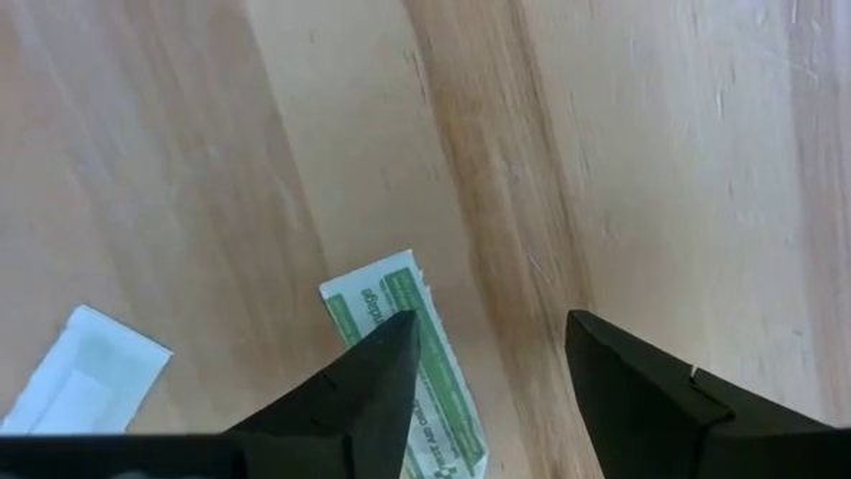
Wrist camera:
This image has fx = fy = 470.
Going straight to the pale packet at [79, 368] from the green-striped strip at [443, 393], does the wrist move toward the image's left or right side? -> Left.
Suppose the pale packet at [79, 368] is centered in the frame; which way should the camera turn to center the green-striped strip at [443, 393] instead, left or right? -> Right.
